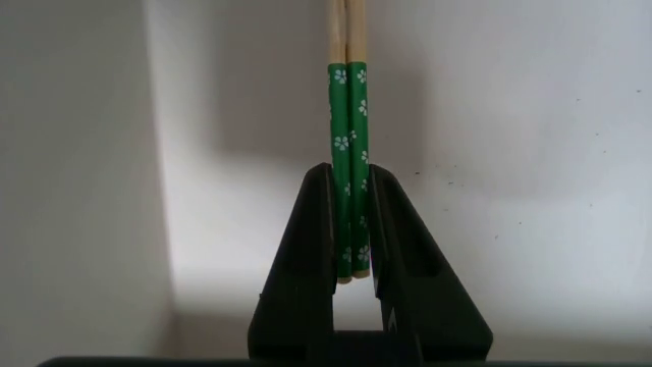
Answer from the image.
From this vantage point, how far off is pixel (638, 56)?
0.129m
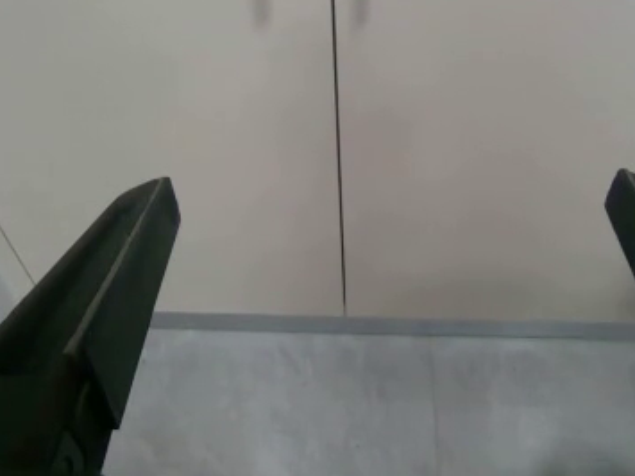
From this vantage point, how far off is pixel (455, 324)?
0.799m
